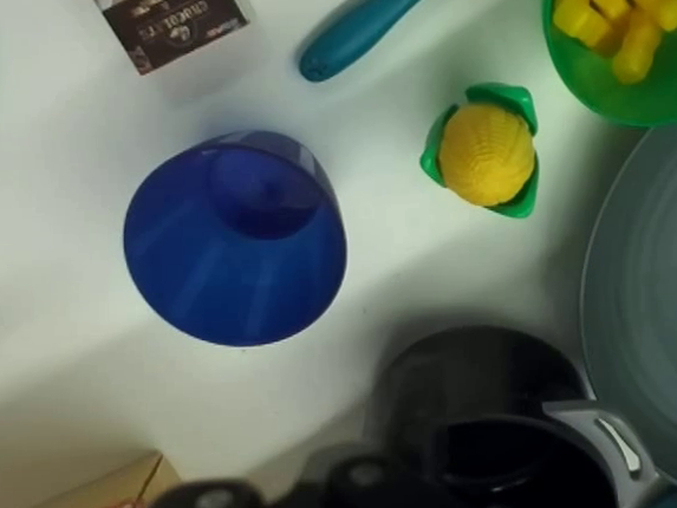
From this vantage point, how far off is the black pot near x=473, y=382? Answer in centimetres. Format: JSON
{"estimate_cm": 35.0}
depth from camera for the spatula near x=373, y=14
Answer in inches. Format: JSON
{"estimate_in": 14.0}
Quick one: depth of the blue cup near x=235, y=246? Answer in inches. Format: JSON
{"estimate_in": 15.7}
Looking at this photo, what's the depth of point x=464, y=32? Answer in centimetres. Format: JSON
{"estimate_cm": 36.6}
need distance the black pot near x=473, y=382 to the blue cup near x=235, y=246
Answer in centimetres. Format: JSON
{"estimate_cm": 12.3}
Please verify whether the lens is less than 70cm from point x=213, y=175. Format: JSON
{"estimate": true}
